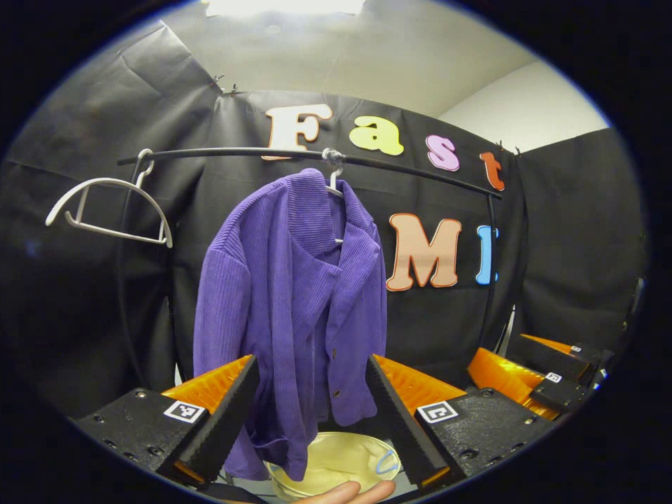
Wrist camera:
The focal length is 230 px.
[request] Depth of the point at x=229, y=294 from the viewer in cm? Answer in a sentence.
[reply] The point at x=229, y=294 appears at a camera distance of 18.9 centimeters.
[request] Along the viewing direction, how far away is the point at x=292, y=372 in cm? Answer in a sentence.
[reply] Relative to the camera, the point at x=292, y=372 sits at a depth of 22.8 centimeters.
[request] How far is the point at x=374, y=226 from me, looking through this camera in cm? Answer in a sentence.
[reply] Looking through the camera, the point at x=374, y=226 is about 46.0 centimeters away.
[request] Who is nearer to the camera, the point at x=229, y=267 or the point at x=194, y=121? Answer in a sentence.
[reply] Of the two, the point at x=229, y=267 and the point at x=194, y=121, the one nearest the camera is the point at x=229, y=267.
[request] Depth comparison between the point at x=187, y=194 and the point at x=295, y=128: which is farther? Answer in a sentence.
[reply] For the point at x=187, y=194 versus the point at x=295, y=128, the deeper object is the point at x=295, y=128.
